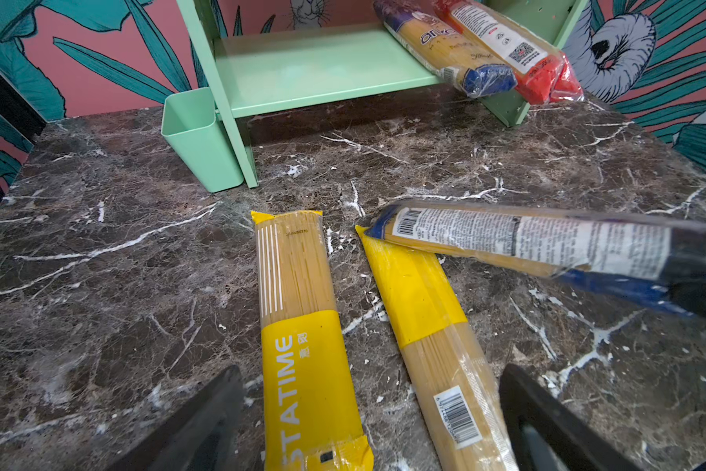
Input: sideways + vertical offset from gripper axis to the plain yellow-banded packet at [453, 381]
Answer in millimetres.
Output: right by 78, then down by 134
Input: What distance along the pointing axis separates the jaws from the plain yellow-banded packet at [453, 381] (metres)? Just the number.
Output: 0.091
